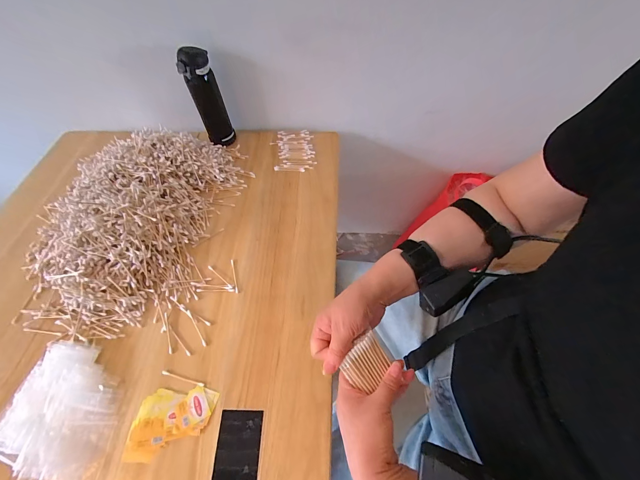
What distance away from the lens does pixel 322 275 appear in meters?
0.506

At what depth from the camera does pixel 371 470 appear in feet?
0.863

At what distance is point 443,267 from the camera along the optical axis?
354 millimetres

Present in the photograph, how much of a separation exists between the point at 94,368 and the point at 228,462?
0.818 feet

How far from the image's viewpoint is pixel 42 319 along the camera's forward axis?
1.561ft

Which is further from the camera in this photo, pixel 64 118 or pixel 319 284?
pixel 64 118

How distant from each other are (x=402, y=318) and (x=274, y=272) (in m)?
0.242

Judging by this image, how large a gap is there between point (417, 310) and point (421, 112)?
21.03 inches

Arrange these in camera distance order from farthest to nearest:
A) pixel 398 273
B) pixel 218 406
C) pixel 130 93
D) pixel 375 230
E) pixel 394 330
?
pixel 375 230 > pixel 130 93 > pixel 394 330 > pixel 218 406 > pixel 398 273

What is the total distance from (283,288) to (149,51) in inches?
22.79

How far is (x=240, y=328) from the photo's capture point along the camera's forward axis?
1.508 feet

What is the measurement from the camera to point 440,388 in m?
0.365

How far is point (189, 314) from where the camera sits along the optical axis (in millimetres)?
477

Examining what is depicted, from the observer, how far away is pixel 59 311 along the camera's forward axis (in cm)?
48.2

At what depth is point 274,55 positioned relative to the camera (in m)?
0.577

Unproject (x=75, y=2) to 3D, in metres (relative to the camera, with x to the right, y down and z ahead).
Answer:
(-0.441, -0.429, 0.495)

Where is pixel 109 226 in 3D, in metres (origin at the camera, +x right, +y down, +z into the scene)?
(-0.371, -0.024, 0.484)

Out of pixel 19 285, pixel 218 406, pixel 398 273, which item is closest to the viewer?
pixel 398 273

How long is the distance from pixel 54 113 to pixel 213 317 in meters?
0.750

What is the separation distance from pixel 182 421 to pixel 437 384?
36.2cm

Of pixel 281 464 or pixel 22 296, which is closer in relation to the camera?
pixel 281 464

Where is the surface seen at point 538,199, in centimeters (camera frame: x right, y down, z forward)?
(24.7, -4.5, 30.7)

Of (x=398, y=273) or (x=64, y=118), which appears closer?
(x=398, y=273)
